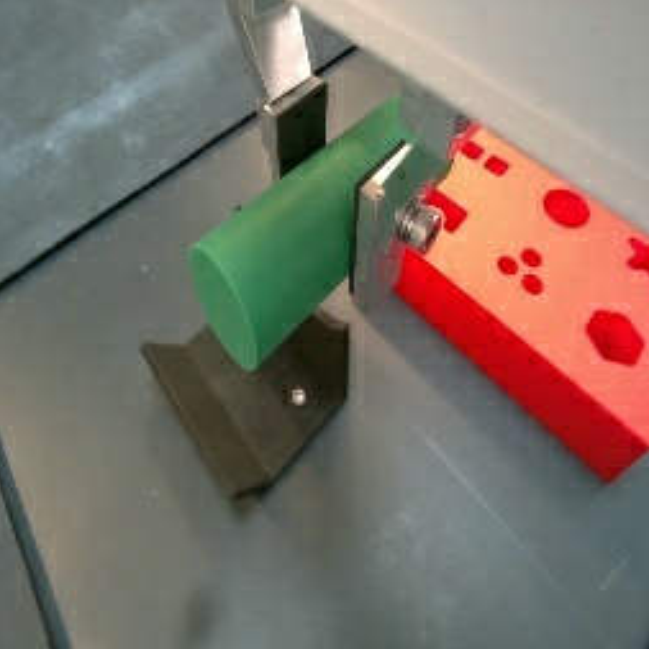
I'd like to know which is nearer the camera: the small green cylindrical peg @ (x=293, y=239) or the spot at pixel (x=152, y=16).
That would be the small green cylindrical peg @ (x=293, y=239).
The spot at pixel (x=280, y=268) — depth? Answer in cm.
12.0 cm, roughly.
Tell which is farther away: the spot at pixel (x=60, y=168) or the spot at pixel (x=560, y=378).
The spot at pixel (x=60, y=168) is the farther one.
Could you estimate how far the spot at pixel (x=637, y=406) is from the camera? Answer in cm.
Depth: 25.0 cm.
ok so the spot at pixel (x=67, y=116) and the spot at pixel (x=457, y=196), which one is further away from the camera in this shot
Probably the spot at pixel (x=67, y=116).
What is the direct line distance between the small green cylindrical peg @ (x=293, y=239) and the spot at pixel (x=60, y=168)? Answer in cm.
Best guess: 38.2 cm.
Length of the straight line joining the spot at pixel (x=280, y=268) and the spot at pixel (x=457, y=196)? Answer in cm.
roughly 26.2 cm
